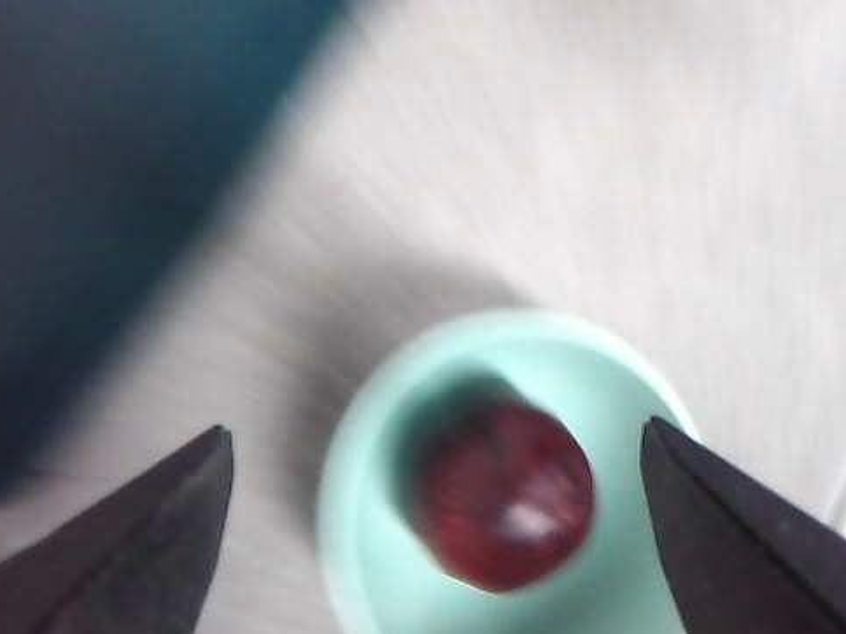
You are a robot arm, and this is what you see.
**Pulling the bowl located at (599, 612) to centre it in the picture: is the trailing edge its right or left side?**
right

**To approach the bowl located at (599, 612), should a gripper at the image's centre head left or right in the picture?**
right

